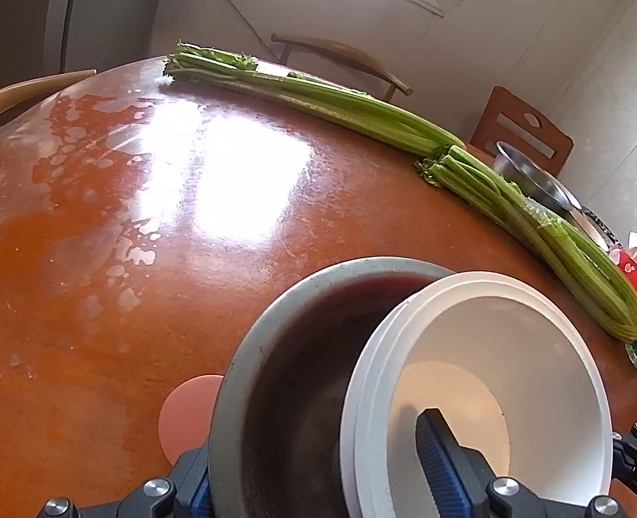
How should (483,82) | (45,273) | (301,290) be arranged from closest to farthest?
(301,290) < (45,273) < (483,82)

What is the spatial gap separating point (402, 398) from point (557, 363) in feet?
0.20

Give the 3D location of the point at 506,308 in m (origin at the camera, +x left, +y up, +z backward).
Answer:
(-0.064, -0.015, -0.110)

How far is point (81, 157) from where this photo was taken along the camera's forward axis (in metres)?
0.25

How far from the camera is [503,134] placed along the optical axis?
1091 millimetres

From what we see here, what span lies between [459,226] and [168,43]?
1.19 meters

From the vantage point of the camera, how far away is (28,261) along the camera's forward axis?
0.17m

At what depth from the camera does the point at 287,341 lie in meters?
0.10

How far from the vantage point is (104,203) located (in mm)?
221

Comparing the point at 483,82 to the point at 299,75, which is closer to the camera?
the point at 299,75

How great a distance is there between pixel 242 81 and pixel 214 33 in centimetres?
87.4

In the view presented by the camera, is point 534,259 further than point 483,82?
No

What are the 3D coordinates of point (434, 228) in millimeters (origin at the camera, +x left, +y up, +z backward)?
(-119, 34, -360)

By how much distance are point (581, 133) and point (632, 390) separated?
1.16m

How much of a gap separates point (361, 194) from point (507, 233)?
0.23 m

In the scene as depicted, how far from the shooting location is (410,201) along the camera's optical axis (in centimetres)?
37.8

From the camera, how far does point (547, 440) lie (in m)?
0.11

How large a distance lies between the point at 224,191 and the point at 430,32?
3.930ft

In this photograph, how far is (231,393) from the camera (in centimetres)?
8.8

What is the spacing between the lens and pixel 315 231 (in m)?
0.28

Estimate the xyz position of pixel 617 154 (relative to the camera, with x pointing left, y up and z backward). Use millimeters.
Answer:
(-1016, 423, -897)

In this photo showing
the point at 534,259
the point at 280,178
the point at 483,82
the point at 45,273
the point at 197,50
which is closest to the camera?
the point at 45,273
